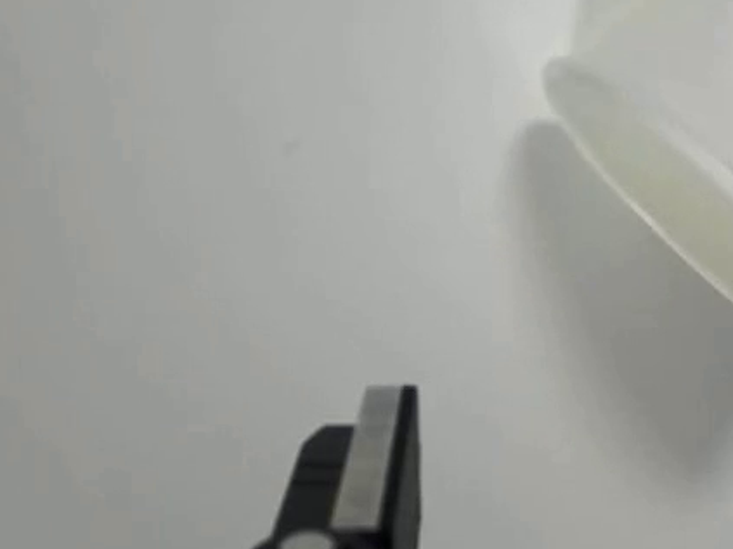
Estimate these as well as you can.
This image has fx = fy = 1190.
> the depth at the point at x=447, y=319? Tell me briefly.
The camera is 248 millimetres from the point at x=447, y=319.
> the depth at the point at x=512, y=343? Tell me briefly.
The camera is 253 millimetres from the point at x=512, y=343.
> the depth at the point at x=78, y=352? Tell me briefly.
The camera is 238 millimetres from the point at x=78, y=352.
> the depth at the point at x=33, y=484? Tell me briefly.
The camera is 248 millimetres from the point at x=33, y=484.
> the depth at the point at x=732, y=137? Tell me briefly.
The camera is 165 millimetres from the point at x=732, y=137.
> the depth at the point at x=198, y=276? Tell me briefly.
The camera is 235 millimetres from the point at x=198, y=276.
> What distance is there between the point at x=78, y=352 and the point at x=158, y=82? Tell me briefly.
Somewhere around 57 millimetres.
> dist the point at x=512, y=343 to the point at x=33, y=484? Tell me briefly.
About 102 millimetres.
